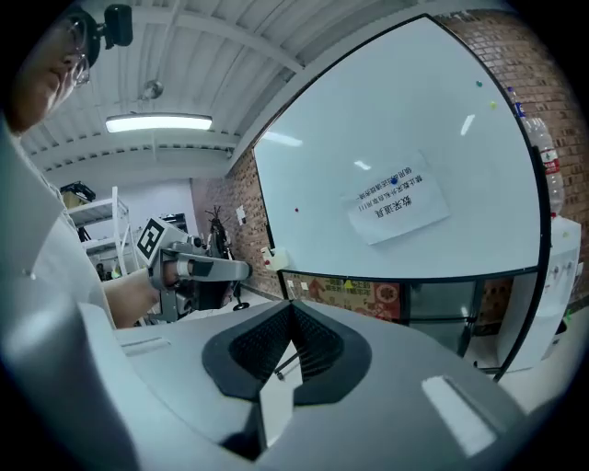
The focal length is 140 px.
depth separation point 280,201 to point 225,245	121.6cm.
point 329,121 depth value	43.7cm.
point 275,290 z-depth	189.5cm.
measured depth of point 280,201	73.1cm.
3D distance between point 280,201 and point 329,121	44.2cm.
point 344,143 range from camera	42.1cm.
